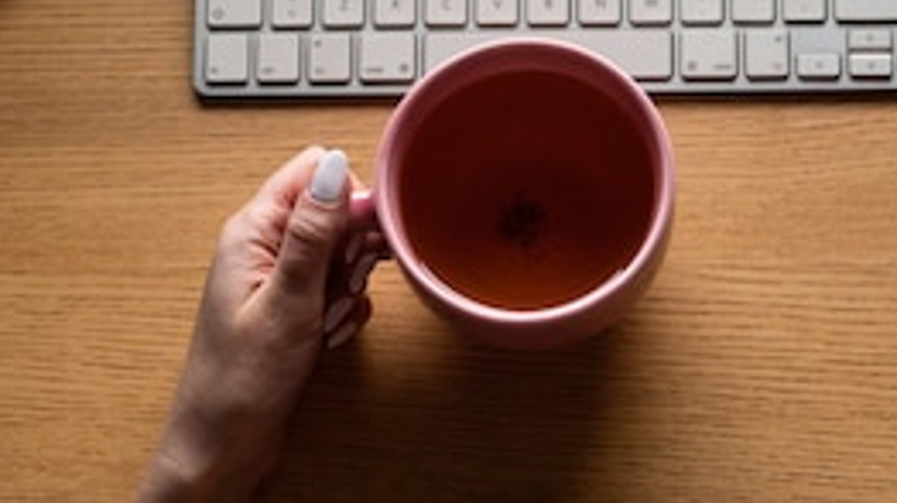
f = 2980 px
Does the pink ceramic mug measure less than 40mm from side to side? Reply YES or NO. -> NO
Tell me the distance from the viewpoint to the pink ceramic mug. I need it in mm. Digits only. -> 992
